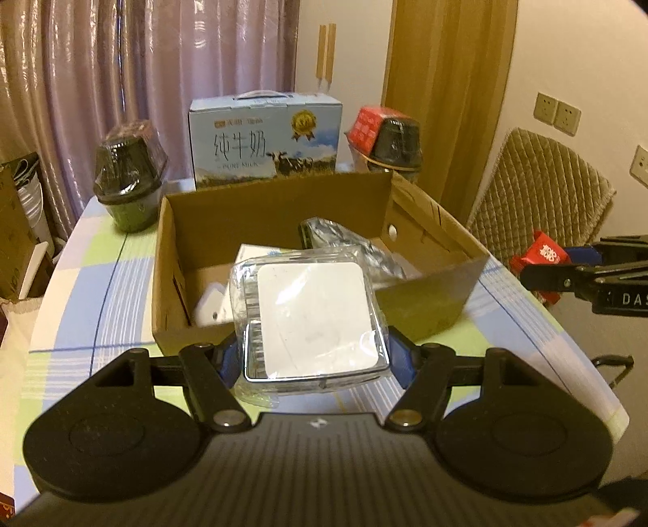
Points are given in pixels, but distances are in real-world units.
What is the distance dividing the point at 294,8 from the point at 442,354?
5.008 feet

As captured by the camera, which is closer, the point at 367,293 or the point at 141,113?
the point at 367,293

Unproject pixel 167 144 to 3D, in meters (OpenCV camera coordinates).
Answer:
(-0.741, -0.553, 1.276)

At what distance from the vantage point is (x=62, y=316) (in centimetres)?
31.8

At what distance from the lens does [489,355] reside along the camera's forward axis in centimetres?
8.4

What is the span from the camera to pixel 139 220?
18.29 inches

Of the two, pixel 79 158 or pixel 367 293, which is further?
pixel 79 158

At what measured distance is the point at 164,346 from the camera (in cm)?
19.7

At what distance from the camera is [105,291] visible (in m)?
0.368

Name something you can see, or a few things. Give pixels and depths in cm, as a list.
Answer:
- red packet (545, 256): 17.5 cm
- padded chair (539, 199): 71.7 cm
- checked table (93, 284): 37.5 cm
- open cardboard box (421, 304): 29.0 cm
- blue milk carton case (265, 142): 49.9 cm

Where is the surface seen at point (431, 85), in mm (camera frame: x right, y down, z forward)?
(317, -475, 697)

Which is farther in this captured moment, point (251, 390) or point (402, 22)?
point (402, 22)

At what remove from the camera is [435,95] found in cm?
72.1

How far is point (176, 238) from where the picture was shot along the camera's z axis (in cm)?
37.3

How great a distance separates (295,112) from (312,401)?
17.66 inches

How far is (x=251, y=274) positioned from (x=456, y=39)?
35.28 inches

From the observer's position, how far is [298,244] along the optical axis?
1.503ft

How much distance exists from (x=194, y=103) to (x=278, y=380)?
0.512m
